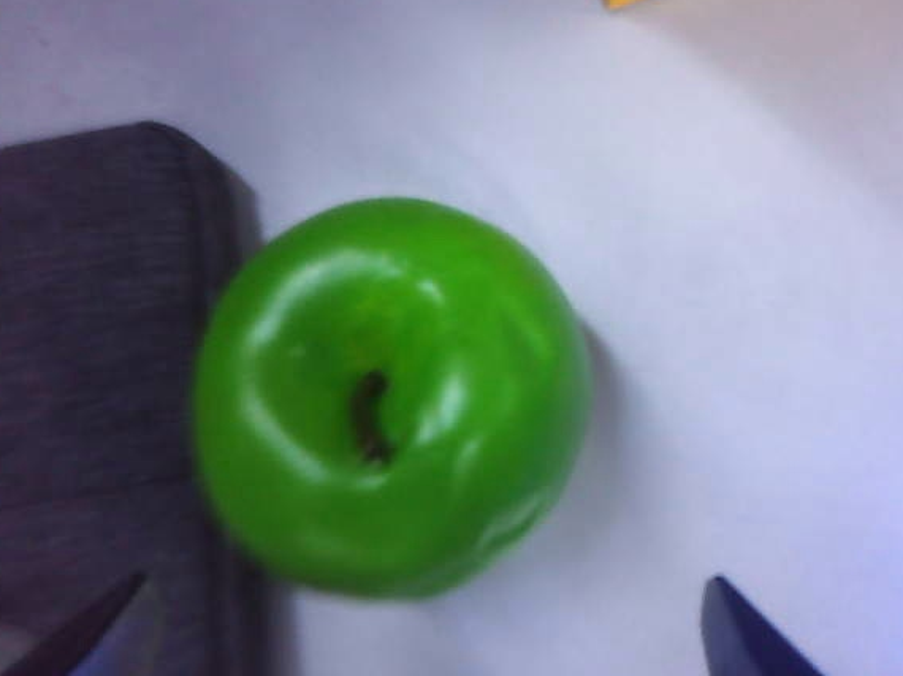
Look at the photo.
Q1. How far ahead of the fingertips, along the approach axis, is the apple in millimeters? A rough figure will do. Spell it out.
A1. thirty-six millimetres

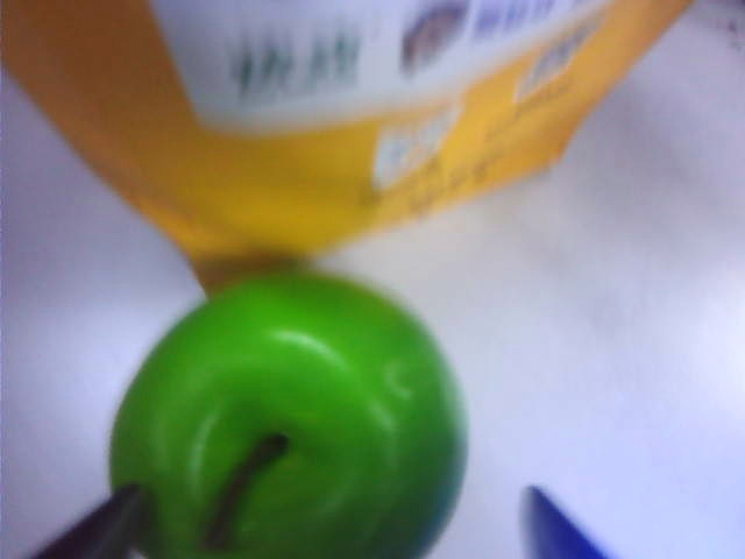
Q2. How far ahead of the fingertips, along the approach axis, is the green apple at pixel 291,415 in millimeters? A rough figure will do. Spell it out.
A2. six millimetres

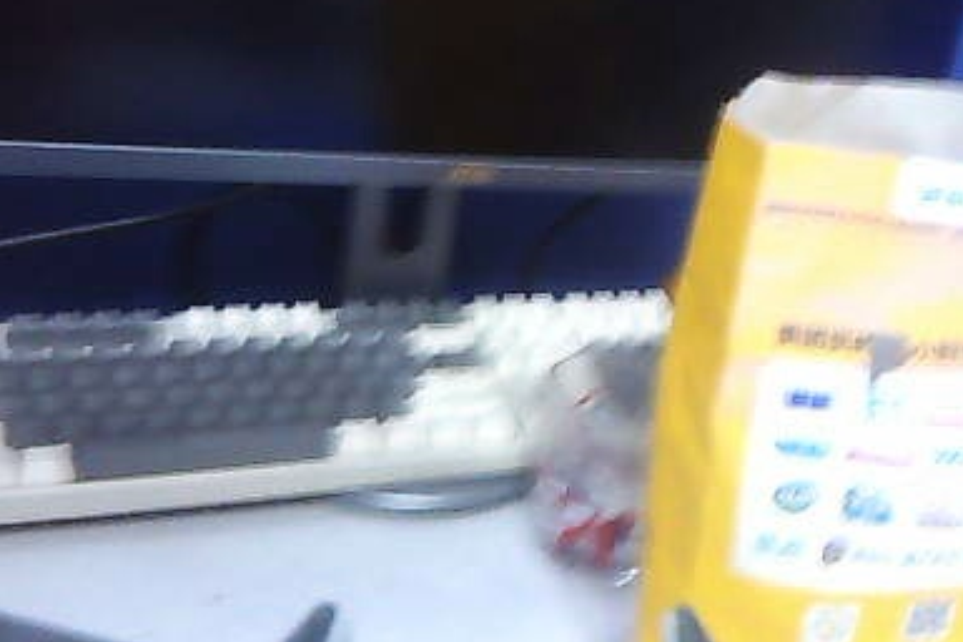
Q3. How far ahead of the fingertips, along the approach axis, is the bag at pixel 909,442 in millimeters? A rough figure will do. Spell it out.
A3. two hundred forty millimetres

